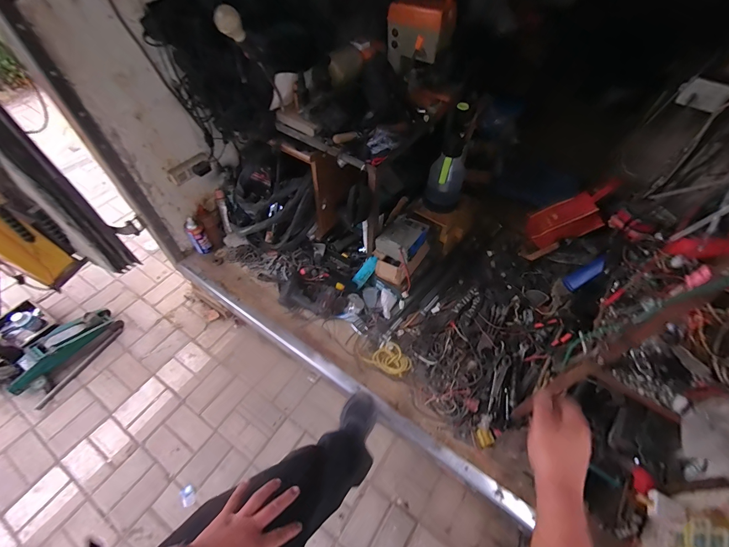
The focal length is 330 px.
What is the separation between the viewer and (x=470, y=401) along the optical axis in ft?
3.39

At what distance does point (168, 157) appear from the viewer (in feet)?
3.64

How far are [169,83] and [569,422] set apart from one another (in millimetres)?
1280

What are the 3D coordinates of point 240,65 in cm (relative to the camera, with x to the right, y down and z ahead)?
(-32.4, -54.4, 85.9)

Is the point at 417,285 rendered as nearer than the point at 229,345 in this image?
Yes

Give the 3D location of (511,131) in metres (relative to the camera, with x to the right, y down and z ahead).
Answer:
(0.636, -0.617, 1.424)

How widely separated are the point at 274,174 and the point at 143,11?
0.57 meters

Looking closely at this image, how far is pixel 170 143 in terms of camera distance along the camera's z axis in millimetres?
1094

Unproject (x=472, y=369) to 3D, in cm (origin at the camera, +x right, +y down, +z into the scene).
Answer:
(35.8, 31.7, 108.7)

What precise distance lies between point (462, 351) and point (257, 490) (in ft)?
2.63

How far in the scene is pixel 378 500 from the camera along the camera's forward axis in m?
1.14

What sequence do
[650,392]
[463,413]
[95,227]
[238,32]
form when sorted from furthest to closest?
1. [95,227]
2. [463,413]
3. [238,32]
4. [650,392]

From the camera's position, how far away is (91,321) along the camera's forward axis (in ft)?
4.65

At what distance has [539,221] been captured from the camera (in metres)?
1.37

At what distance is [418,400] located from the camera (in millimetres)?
1050

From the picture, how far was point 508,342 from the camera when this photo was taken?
112.3 centimetres

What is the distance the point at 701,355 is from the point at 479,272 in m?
0.73

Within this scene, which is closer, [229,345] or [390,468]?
[390,468]

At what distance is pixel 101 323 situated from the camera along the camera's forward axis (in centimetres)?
144.9

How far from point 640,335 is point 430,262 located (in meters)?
0.77

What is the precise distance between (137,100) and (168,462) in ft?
3.98

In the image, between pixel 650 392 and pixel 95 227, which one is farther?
pixel 95 227

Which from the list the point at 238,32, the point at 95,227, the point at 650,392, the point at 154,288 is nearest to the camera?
the point at 650,392
